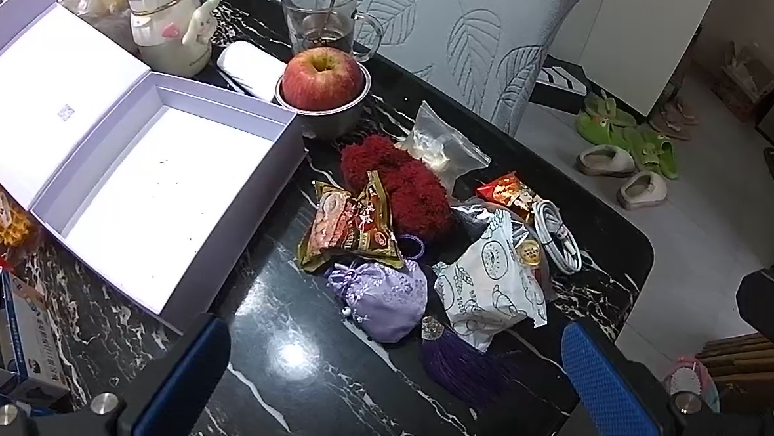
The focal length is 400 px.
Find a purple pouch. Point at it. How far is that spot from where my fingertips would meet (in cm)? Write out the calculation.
Where the fingertips would meet: pixel (390, 305), depth ≈ 13.1 cm
Purple pouch: pixel (384, 299), depth ≈ 28.4 cm
Forward = object depth - fingertip depth = 28.4 - 13.1 = 15.3 cm
Right of the fingertips ≈ -0.5 cm
Down from the fingertips ≈ 3.7 cm
Straight-line distance = √(forward² + right² + down²) = √(15.3² + (-0.5)² + 3.7²) = 15.7 cm
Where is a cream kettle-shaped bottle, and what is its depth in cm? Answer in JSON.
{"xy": [172, 27], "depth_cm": 39.0}
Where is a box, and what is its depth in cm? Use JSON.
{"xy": [155, 174], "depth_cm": 37.9}
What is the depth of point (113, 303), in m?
0.301
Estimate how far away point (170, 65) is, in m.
0.430
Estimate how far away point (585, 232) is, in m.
0.367
